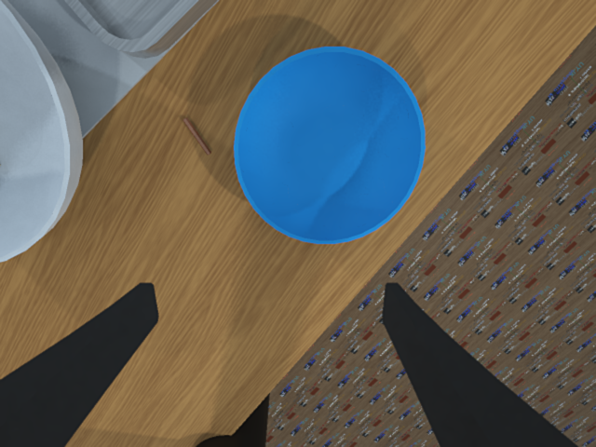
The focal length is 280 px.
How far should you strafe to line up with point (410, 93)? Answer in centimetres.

8.4 cm to the right to line up with point (410, 93).

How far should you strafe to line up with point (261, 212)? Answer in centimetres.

1.6 cm to the left to line up with point (261, 212).

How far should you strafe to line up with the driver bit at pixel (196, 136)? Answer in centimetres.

6.7 cm to the left to line up with the driver bit at pixel (196, 136).

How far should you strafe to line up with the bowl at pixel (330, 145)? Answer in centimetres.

3.6 cm to the right to line up with the bowl at pixel (330, 145).

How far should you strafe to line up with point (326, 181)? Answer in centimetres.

3.4 cm to the right to line up with point (326, 181).

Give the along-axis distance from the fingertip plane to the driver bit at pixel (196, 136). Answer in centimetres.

Looks like 13.1 cm.

